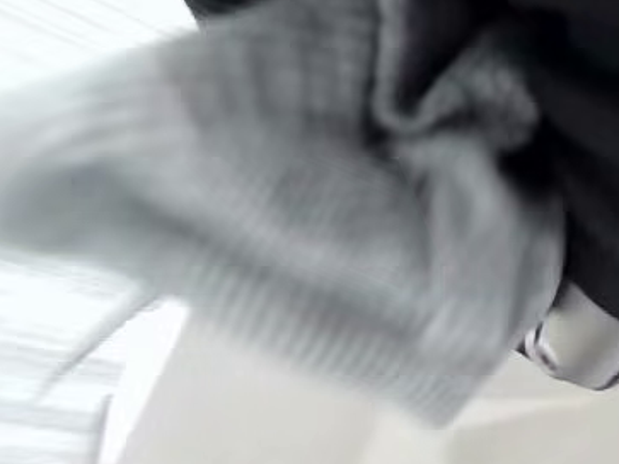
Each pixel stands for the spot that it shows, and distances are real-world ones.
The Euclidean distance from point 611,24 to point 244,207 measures 0.055 metres.
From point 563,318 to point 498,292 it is 0.034 metres.
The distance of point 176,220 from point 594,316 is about 0.083 metres.
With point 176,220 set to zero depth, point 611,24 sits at -0.030 metres.
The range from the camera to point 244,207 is 0.084 metres.
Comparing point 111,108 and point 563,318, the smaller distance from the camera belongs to point 111,108.
